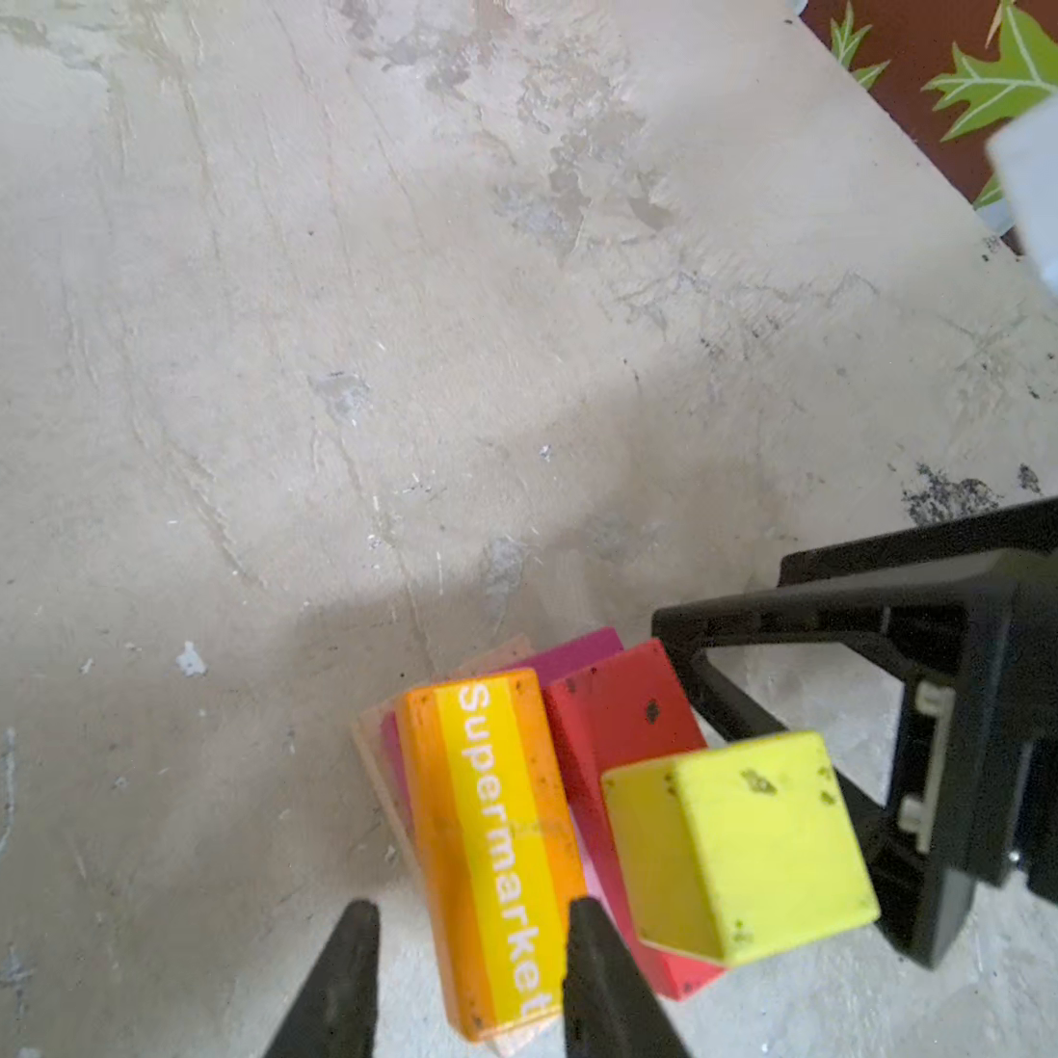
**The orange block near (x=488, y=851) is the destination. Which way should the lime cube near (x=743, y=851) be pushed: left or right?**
Left

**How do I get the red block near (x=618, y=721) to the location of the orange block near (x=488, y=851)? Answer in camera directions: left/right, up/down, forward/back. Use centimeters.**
Left by 2.8 cm, down by 1.9 cm and back by 1.6 cm

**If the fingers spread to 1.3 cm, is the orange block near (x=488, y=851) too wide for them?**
Yes

